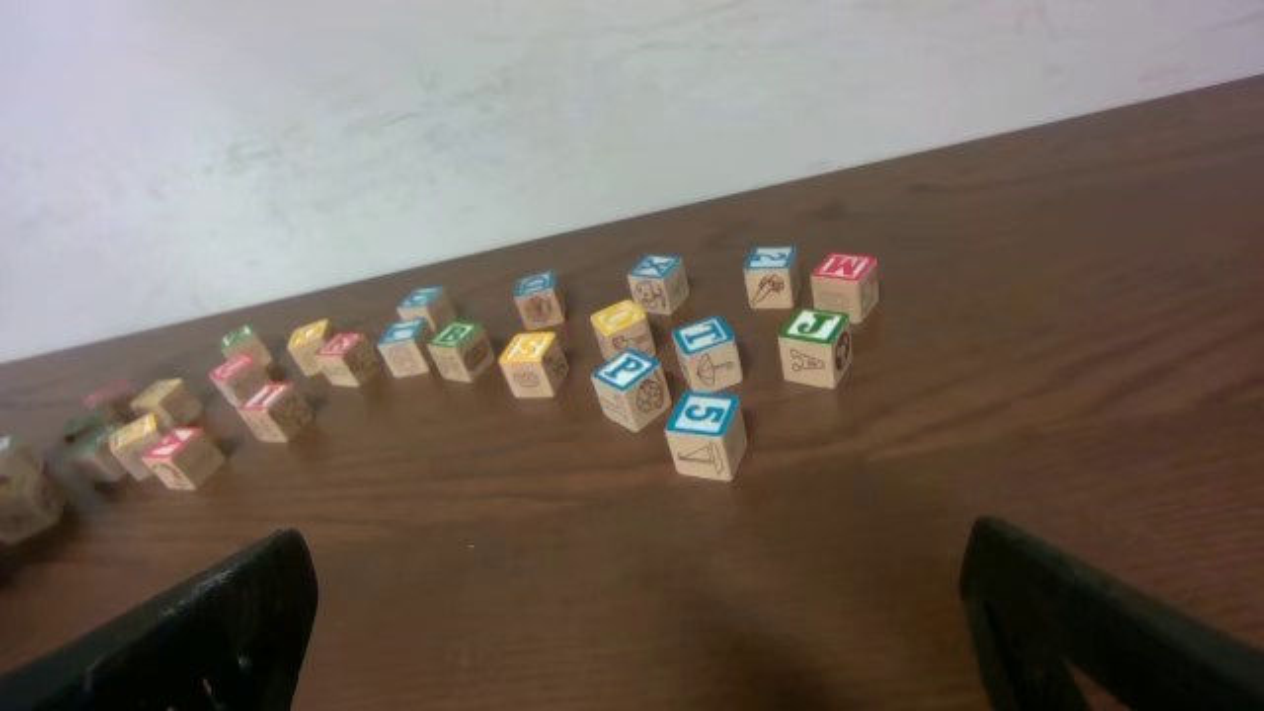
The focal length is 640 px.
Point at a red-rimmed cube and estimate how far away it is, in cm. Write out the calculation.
Location: (844, 277)
Endpoints: (812, 288), (879, 288)
Apparent size = 879 - 812 = 67 px
Actual size ≈ 4.0 cm
Distance = focal length * actual size / apparent size = 640 * 4.0 / 67 = 38.2 cm
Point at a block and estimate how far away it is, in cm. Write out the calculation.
Location: (708, 423)
Endpoints: (703, 477), (708, 394)
Apparent size = sqrt((708 - 703)^2 + (477 - 394)^2) = 83 px
Actual size ≈ 4.0 cm
Distance = focal length * actual size / apparent size = 640 * 4.0 / 83 = 30.8 cm
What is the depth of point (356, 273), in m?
0.65
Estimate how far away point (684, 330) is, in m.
0.37
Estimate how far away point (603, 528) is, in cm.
30.8
